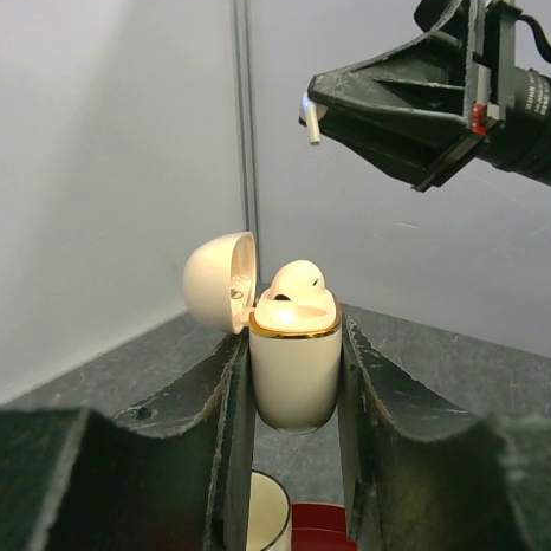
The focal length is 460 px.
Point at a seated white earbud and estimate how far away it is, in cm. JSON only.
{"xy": [299, 282], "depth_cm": 12.8}
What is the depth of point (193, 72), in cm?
84.2
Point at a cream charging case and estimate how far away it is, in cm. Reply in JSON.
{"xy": [293, 321], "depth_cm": 10.9}
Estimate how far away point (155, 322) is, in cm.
85.8
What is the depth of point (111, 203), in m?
0.759
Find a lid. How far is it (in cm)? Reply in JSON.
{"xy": [220, 270], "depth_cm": 11.8}
